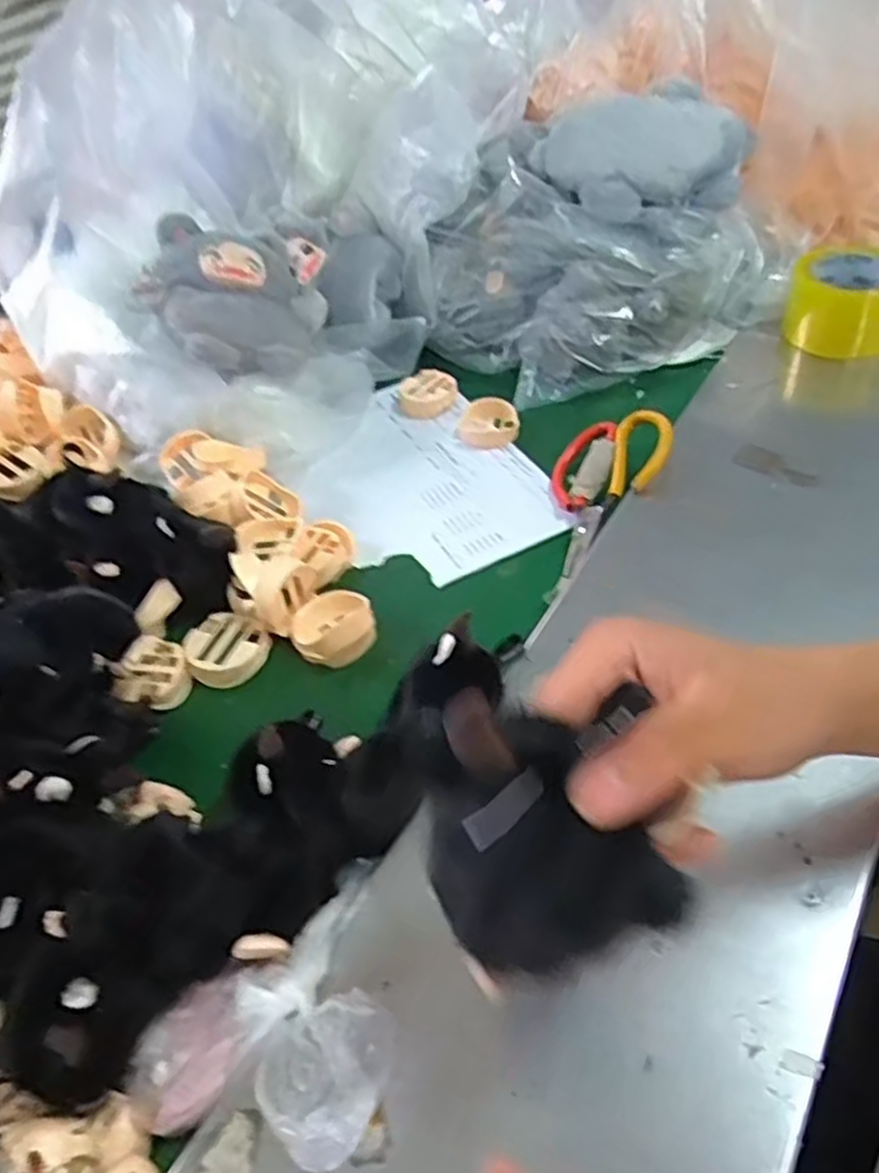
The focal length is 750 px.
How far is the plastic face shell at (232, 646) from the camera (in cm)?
54.8
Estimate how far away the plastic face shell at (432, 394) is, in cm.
76.4
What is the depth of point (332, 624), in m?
0.546
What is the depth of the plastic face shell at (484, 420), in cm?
72.6
